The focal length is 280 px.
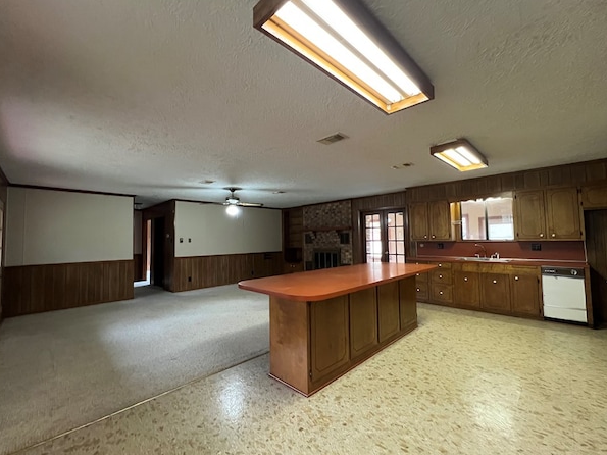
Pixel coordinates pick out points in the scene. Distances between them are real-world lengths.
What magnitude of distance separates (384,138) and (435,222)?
3.21 m

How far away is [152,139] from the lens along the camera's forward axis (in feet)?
9.23

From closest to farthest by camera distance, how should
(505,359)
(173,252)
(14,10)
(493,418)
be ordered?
(14,10) → (493,418) → (505,359) → (173,252)

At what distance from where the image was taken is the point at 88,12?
4.06 feet

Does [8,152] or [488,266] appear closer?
[8,152]

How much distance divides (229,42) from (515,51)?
161 centimetres

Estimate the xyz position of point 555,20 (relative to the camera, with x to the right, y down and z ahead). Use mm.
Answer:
(1223, -1006, 1366)

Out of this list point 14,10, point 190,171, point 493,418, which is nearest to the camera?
point 14,10

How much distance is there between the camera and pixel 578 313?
394cm

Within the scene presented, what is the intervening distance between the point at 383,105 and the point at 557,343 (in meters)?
3.61

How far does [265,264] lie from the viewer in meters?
8.94

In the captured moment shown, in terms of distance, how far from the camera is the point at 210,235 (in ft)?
25.0

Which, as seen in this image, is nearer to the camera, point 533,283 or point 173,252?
point 533,283

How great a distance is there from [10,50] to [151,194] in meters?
5.05

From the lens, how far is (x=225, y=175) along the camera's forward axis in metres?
4.51

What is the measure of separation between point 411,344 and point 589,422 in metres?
1.57

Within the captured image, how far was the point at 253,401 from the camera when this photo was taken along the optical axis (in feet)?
7.34

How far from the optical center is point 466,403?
219cm

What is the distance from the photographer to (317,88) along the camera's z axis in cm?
192

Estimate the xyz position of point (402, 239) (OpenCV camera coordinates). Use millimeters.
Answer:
(2276, 269, 6446)

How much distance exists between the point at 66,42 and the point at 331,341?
276 centimetres

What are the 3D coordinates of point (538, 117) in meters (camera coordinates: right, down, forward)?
(2.09, -0.98, 2.51)

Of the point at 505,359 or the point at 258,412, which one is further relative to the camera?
the point at 505,359
